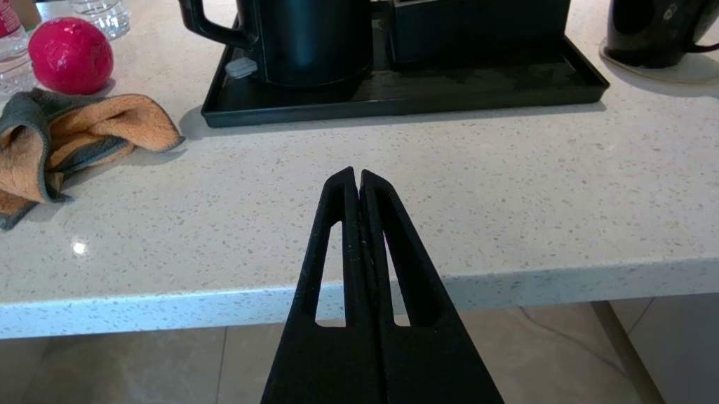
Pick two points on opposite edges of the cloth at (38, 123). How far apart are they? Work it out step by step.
Actual size ≈ 7.8 cm
Edges: (23, 93), (66, 178)
Apparent size = √((66 − 23)² + (178 − 93)²) = 95 px
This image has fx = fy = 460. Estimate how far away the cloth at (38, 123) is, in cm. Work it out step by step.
Depth = focal length × actual size ÷ apparent size = 460 × 7.8 ÷ 95 = 37.8 cm
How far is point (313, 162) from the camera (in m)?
0.383
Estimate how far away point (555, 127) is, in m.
0.386
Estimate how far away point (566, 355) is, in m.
1.171
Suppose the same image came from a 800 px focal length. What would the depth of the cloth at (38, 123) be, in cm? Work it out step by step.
Depth = focal length × actual size ÷ apparent size = 800 × 7.8 ÷ 95 = 65.7 cm
